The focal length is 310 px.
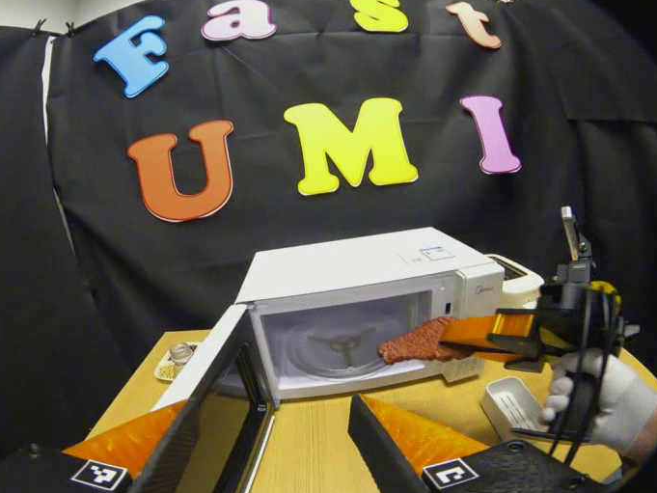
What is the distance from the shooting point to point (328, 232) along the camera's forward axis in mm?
849

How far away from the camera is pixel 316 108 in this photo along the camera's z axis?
78.4cm

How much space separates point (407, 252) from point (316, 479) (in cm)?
43.4

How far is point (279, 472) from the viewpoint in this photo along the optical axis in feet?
1.045

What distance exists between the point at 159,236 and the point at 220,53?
64.1cm

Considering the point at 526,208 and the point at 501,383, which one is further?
the point at 526,208

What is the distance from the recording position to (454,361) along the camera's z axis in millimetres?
455

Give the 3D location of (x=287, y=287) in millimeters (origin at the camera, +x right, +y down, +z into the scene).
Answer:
(-57, 66, 427)

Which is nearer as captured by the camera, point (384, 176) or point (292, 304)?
point (292, 304)

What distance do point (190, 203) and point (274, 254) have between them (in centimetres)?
33.2

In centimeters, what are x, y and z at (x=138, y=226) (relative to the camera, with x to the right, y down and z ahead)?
(-52.1, -7.3, 73.5)

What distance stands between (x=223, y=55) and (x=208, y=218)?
0.559 meters

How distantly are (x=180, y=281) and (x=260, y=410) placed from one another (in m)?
0.522

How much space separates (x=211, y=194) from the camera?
0.770 m

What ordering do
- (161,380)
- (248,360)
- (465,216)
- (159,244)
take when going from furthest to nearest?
(465,216) > (159,244) > (161,380) > (248,360)

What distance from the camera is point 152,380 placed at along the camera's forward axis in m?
0.525

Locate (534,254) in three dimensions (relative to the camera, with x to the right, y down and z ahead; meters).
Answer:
(0.740, 0.014, 0.919)

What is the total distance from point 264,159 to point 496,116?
2.468 ft

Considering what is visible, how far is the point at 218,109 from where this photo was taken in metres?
0.733

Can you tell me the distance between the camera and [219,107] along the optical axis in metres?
0.733

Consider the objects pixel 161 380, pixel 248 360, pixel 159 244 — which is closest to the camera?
pixel 248 360

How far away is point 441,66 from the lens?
77.7 centimetres
